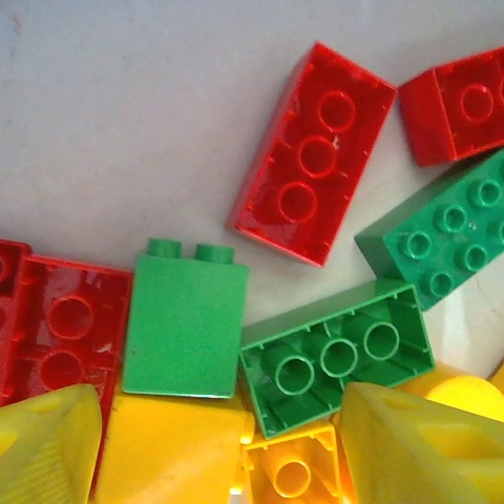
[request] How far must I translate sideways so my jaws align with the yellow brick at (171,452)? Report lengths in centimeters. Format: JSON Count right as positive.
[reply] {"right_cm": -1.4}
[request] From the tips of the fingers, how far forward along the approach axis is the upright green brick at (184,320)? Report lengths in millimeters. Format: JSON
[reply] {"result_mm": 26}
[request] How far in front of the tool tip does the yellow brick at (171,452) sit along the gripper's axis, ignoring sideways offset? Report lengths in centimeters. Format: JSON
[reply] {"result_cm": 1.1}
